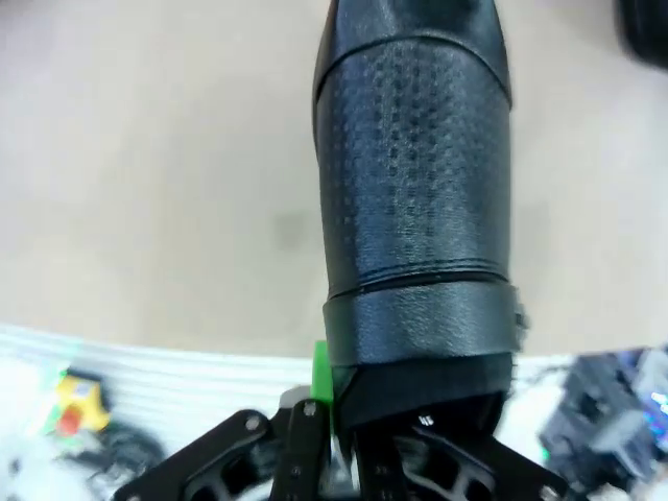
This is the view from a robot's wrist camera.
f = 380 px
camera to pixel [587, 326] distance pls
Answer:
The depth is 30.8 centimeters.
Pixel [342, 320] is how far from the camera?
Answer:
Roughly 10.4 centimeters.
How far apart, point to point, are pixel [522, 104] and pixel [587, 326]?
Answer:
Roughly 22.5 centimeters in a straight line.
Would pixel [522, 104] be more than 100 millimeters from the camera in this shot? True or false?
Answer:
true
